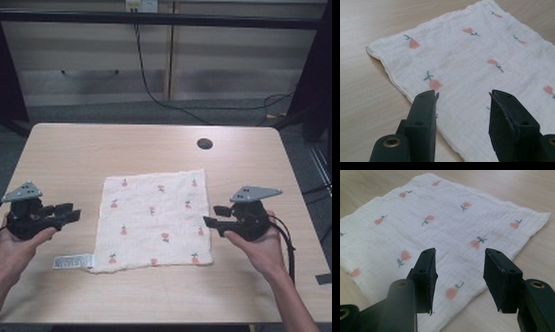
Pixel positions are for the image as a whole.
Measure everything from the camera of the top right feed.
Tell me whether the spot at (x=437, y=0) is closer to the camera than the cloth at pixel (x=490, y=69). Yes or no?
no

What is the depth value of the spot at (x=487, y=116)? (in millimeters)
~236 mm

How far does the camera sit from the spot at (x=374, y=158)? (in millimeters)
~62 mm

